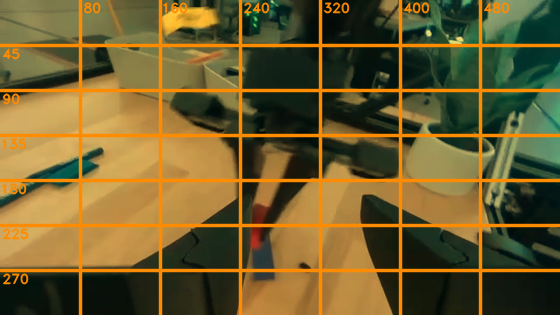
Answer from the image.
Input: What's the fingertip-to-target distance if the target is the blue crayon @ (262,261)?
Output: Around 17.1 centimetres to the blue crayon @ (262,261).
